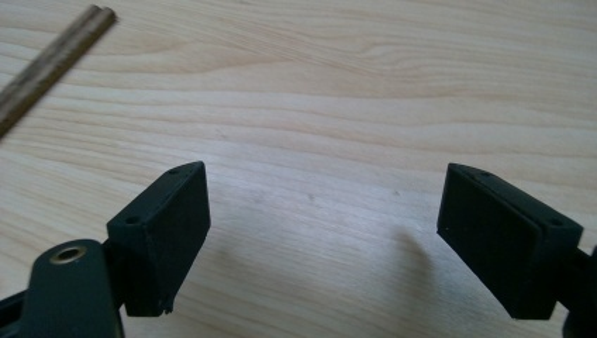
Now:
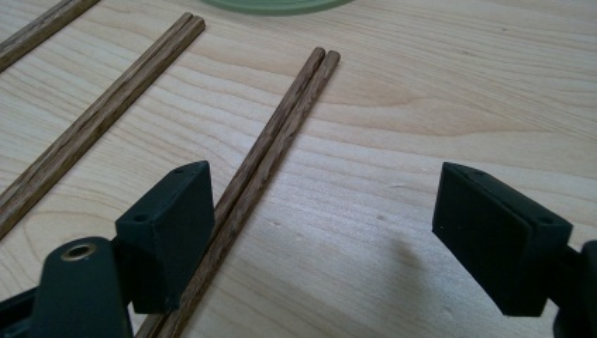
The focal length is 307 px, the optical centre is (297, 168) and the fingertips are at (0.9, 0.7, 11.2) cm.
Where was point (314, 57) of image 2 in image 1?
[85, 14]
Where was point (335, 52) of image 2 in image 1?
[108, 8]
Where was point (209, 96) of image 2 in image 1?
out of view
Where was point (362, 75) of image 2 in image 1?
[137, 28]
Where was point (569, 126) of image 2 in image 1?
[310, 54]
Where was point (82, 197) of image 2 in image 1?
out of view
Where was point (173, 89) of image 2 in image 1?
out of view
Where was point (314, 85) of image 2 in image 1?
[76, 38]
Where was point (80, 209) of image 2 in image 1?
out of view
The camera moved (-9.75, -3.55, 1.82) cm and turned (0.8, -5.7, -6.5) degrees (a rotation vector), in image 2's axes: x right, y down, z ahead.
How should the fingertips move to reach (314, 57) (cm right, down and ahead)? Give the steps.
Match in image 1: (85, 14)
Lens distortion: small
Corrected for the turn = (85, 14) rotated by (-0.8, 5.7, 6.5) degrees = (145, 8)
Disparity in x = 145 - 314 = -169 px
Pixels from centre = 145 - 297 = -152 px
Depth = (focal length * move right - pixels from centre * move ahead) / disparity = (307 * (-9.75) - (-152) * 1.82) / (-169) = (-2993.25 - (-276.64)) / (-169) = -2716.61 / (-169) = 16.1 cm
Right of the camera = (x - centre x) * depth / focal length = (314 - 297) * 16.1 / 307 = 0.9 cm
Down from the camera = (y - centre y) * depth / focal length = (57 - 168) * 16.1 / 307 = -5.8 cm
Offset = (right, down, depth) - fingertips = (0.9, -5.8, 16.1) - (0.9, 0.7, 11.2) = (0.0, -6.5, 4.9) cm
If I closed now, would that point be between the fingertips? no
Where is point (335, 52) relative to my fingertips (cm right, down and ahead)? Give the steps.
Match in image 1: (108, 8)
Lens distortion: small
Corrected for the turn = (108, 8) rotated by (-0.8, 5.7, 6.5) degrees = (166, 4)
Disparity in x = 166 - 335 = -169 px
Pixels from centre = 166 - 297 = -131 px
Depth = (focal length * move right - pixels from centre * move ahead) / disparity = (307 * (-9.75) - (-131) * 1.82) / (-169) = (-2993.25 - (-238.42)) / (-169) = -2754.83 / (-169) = 16.3 cm
Right of the camera = (x - centre x) * depth / focal length = (335 - 297) * 16.3 / 307 = 2.0 cm
Down from the camera = (y - centre y) * depth / focal length = (52 - 168) * 16.3 / 307 = -6.2 cm
Offset = (right, down, depth) - fingertips = (2.0, -6.2, 16.3) - (0.9, 0.7, 11.2) = (1.1, -6.9, 5.1) cm
If I closed now, would that point be between the fingertips? no
